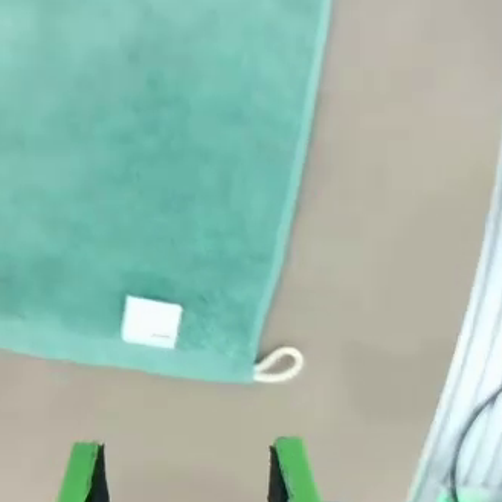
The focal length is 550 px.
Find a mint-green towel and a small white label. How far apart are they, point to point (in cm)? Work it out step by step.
Mint-green towel: pixel (41, 135), depth ≈ 30.6 cm
Small white label: pixel (150, 325), depth ≈ 33.2 cm
Gap in the image plane ≈ 12.9 cm
Depth gap = 33.2 − 30.6 = 2.6 cm
Total distance = √(gap in the image plane² + depth gap²) = √(12.9² + 2.6²) = 13.2 cm
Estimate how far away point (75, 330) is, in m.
0.33
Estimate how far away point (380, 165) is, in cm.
33.1
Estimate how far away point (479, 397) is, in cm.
52.2
